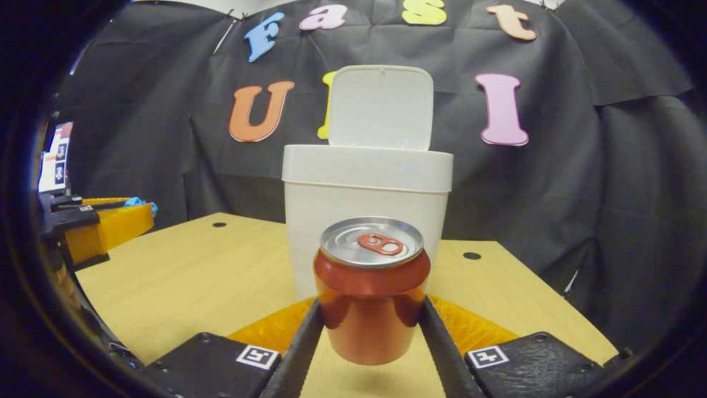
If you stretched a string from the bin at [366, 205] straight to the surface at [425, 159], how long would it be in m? 0.080
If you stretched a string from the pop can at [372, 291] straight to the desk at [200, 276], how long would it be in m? 0.487
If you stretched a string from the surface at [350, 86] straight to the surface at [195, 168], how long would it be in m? 0.948
